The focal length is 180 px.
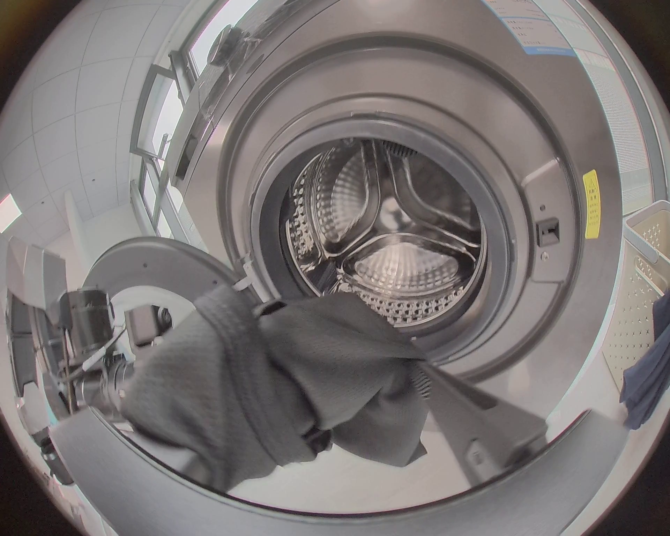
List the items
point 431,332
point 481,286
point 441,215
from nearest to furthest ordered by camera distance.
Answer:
point 481,286
point 431,332
point 441,215

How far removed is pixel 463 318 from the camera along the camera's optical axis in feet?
0.64

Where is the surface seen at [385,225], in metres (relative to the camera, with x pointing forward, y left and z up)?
(0.440, -0.125, 0.105)

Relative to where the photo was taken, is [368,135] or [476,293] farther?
[476,293]

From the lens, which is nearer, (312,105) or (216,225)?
(312,105)

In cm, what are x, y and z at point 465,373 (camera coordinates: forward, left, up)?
(19.1, -17.7, -14.4)

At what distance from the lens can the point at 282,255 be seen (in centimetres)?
30.8

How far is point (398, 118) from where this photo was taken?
0.11 metres

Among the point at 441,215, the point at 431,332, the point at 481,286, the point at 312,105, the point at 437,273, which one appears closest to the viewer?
the point at 312,105

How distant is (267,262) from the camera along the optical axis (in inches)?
10.53

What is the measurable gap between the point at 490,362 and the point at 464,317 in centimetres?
6.9

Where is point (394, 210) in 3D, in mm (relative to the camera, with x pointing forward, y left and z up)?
(410, -142, 136)

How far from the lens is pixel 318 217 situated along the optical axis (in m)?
0.53

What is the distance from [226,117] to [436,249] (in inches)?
18.62

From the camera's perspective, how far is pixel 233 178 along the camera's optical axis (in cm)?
21.0

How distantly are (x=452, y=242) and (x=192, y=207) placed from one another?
56.7 cm

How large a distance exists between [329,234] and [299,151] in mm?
396

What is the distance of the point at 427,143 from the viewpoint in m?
0.11

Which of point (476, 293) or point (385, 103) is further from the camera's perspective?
point (476, 293)

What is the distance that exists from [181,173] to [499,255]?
0.47 metres

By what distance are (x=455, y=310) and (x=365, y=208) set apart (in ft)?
1.04

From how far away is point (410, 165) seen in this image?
352mm

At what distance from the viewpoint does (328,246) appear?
0.57 m
